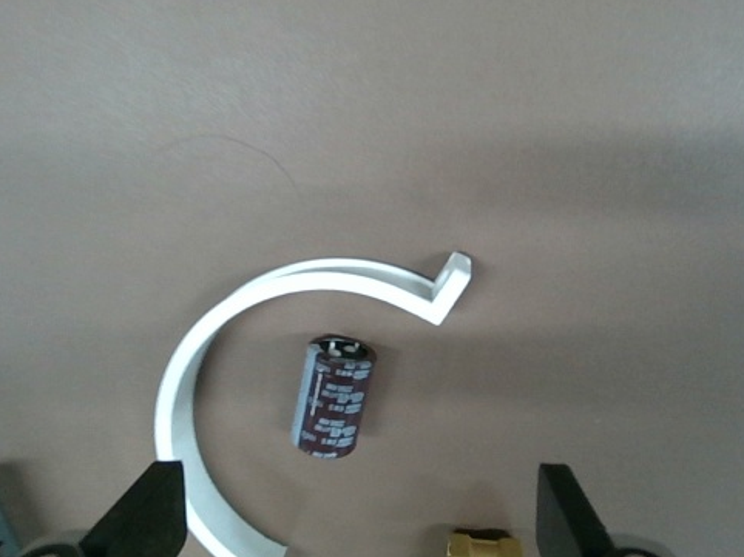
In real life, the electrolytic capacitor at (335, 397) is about 5.2 cm long.
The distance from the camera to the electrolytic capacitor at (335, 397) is 25.0 cm.
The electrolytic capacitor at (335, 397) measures 2.8 cm across.
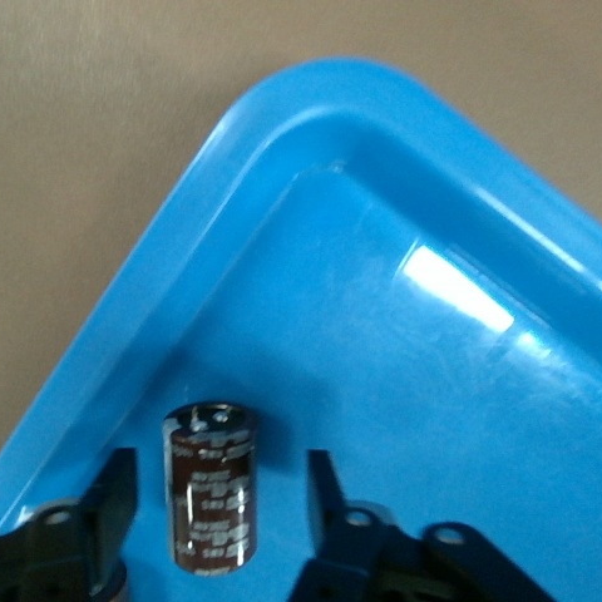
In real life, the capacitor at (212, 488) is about 5.0 cm long.
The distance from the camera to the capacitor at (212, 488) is 13.8 cm.
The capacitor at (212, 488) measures 2.6 cm across.
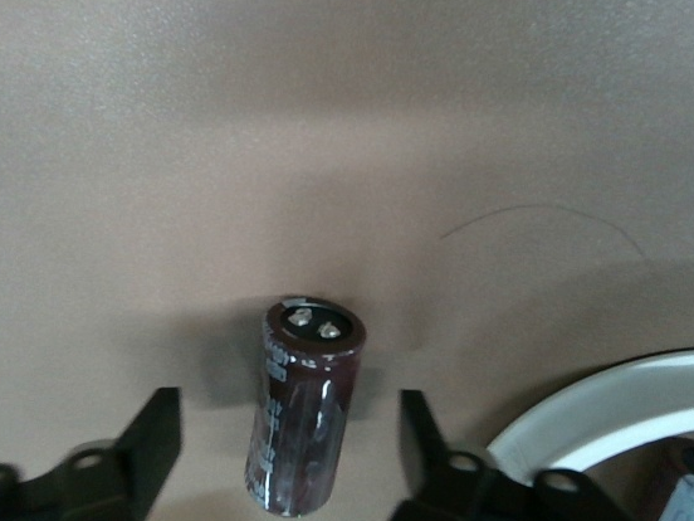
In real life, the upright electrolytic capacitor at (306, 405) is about 6.7 cm long.
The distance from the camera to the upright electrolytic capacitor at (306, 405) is 13.3 cm.
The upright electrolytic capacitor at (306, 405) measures 2.6 cm across.
